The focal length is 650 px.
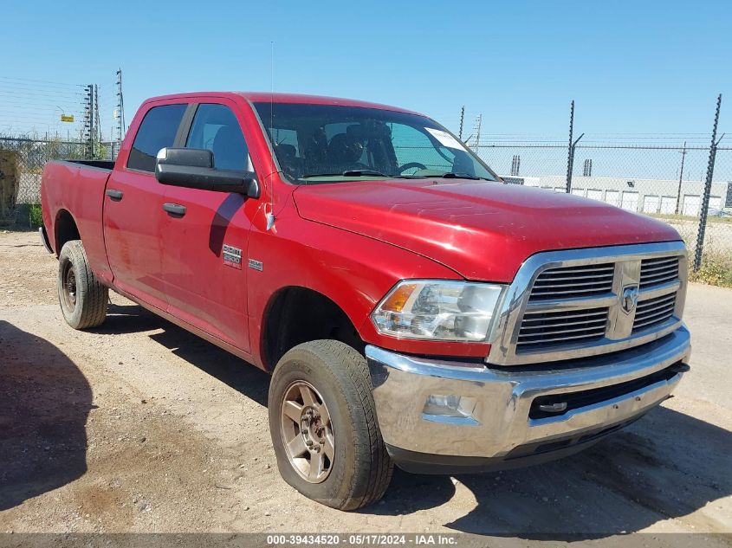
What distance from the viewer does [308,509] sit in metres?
3.07

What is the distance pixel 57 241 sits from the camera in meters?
6.17

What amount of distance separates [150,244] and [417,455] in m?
2.61

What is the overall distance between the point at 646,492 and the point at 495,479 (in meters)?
0.78

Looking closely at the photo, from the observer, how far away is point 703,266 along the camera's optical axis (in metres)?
10.4

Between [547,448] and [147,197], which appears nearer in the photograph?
[547,448]

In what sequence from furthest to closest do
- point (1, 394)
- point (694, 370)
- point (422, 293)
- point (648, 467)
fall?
1. point (694, 370)
2. point (1, 394)
3. point (648, 467)
4. point (422, 293)

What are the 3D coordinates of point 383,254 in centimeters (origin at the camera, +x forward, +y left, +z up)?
(269, -7, 8)

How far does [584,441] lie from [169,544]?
1853 millimetres

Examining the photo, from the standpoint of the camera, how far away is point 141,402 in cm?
435

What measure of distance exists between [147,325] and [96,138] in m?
14.1

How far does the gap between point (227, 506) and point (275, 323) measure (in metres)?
0.94

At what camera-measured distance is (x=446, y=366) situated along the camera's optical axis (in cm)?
248

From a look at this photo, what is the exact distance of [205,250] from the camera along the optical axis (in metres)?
3.76

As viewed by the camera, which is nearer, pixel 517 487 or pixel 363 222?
pixel 363 222

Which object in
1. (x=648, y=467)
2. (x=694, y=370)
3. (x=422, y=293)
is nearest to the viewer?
(x=422, y=293)

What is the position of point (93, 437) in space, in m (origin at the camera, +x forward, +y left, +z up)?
(3.78, 1.59, -0.95)

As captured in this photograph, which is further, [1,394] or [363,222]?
[1,394]

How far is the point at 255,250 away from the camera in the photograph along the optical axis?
11.0ft

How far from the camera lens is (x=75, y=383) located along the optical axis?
4.66 metres

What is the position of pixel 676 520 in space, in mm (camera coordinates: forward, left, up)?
(3125, -1496, -1191)

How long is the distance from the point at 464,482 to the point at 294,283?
1.41 m

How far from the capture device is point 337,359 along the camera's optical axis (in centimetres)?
286
